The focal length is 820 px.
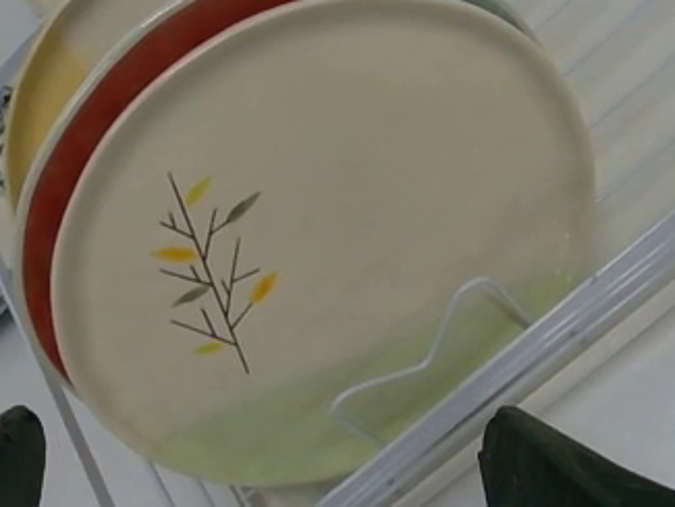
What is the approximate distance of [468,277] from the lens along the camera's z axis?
1.056ft

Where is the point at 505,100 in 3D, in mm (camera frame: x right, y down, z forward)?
(57, -52, 288)

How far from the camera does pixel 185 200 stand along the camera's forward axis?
0.876 feet

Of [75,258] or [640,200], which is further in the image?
[640,200]

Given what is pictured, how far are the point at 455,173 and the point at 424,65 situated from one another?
4.4 cm

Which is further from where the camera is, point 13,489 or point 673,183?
point 673,183

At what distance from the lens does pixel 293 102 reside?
262 millimetres

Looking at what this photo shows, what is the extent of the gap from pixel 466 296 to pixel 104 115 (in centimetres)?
15.6

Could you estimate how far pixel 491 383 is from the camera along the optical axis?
27.1 centimetres

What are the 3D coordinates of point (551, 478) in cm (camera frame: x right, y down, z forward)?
(2.9, 3.1, 11.2)

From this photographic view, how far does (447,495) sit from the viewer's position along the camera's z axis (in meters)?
0.395

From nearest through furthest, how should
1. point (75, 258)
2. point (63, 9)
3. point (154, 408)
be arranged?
1. point (75, 258)
2. point (63, 9)
3. point (154, 408)

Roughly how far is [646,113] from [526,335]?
0.600 feet

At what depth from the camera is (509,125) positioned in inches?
11.55

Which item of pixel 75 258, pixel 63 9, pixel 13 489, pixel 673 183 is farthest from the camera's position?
pixel 673 183

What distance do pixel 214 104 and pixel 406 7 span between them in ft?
0.216

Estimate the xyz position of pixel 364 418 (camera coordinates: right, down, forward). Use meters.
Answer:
(0.011, 0.068, 0.336)

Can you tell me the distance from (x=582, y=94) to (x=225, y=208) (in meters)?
0.222

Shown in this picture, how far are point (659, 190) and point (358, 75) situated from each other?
0.607 feet

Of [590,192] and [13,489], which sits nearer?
[13,489]

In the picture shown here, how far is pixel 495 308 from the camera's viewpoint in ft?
1.088

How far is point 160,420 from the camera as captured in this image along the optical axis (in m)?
0.311

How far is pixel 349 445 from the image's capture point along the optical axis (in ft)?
1.134
